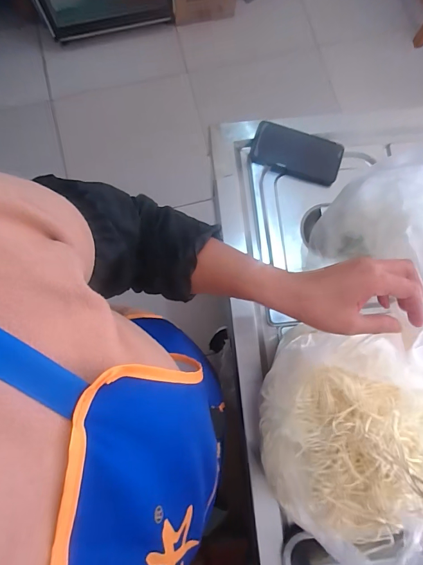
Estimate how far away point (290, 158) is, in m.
0.665
